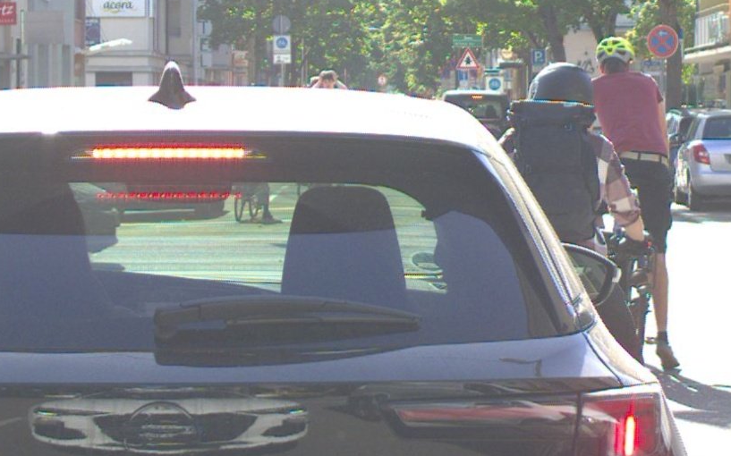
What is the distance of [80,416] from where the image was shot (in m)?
4.44

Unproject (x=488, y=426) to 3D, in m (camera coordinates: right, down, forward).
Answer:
(0.19, 0.30, 4.61)

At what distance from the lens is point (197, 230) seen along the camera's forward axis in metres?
5.02

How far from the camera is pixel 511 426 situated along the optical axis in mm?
4617

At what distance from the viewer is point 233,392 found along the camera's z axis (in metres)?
4.63

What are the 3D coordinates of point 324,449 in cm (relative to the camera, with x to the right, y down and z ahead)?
(-6, 33, 458)

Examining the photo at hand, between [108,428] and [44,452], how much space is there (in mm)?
146

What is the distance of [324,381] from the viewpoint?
469 cm

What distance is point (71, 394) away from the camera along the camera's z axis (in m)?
4.62

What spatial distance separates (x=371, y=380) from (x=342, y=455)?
0.74ft

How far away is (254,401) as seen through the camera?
4598 millimetres

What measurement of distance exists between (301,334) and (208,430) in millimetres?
242

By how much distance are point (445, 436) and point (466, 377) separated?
0.39ft

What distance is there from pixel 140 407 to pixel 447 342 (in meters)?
0.48

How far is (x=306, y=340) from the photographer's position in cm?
463

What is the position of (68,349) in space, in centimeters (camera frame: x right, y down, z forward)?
(-45, 18, 470)

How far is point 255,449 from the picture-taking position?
4.54 m
